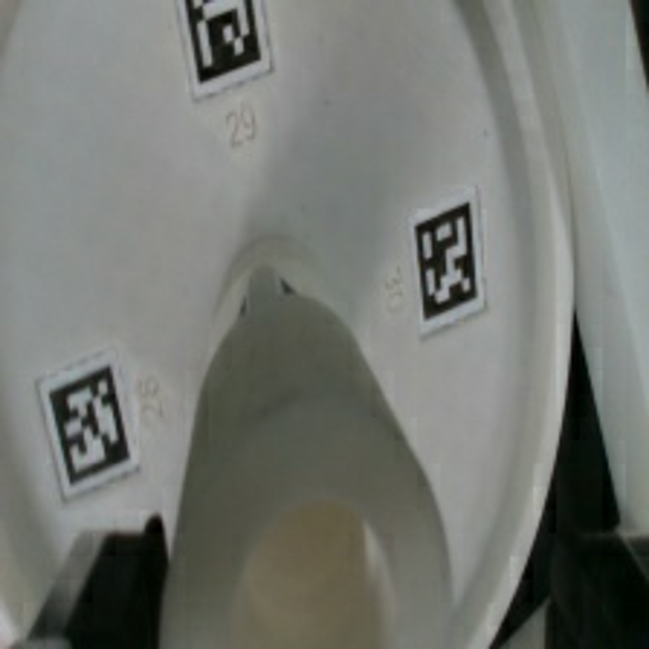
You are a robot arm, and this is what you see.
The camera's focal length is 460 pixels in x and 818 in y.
Operator: distance from camera to point (499,270)?
Robot: 16.9cm
Operator: I want to know how far the disc at pixel (349,204) is from the camera.
Robot: 15.8cm
Operator: From this vantage point, how far off is the leg at pixel (305,479)?
Robot: 6.4cm
Operator: What's the distance to point (50,407) from the camera position?
Robot: 15.2cm
Operator: Distance of point (583,134) from the lens?
Robot: 14.6cm
Operator: Let me know the depth of point (578,201).
Robot: 15.5cm
